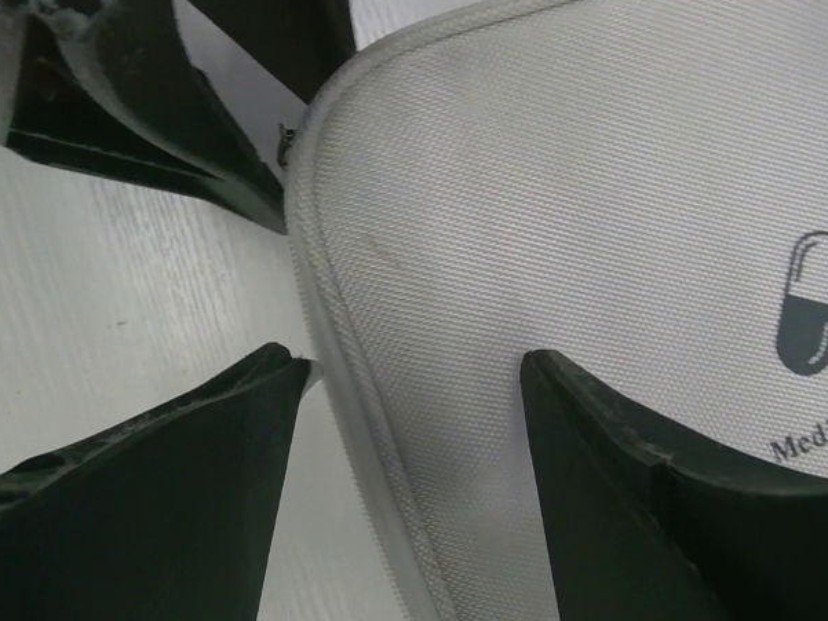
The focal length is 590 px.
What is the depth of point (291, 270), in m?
0.24
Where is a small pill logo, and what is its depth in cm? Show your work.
Position in the image: (819, 263)
Edge pixels: (799, 373), (824, 232)
Size in pixels = √((824 − 799)² + (373 − 232)²) = 143 px
Real size ≈ 3.9 cm
Depth = focal length × real size / size in pixels = 590 × 3.9 / 143 = 16.1 cm
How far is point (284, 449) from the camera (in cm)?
14.0
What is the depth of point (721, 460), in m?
0.08
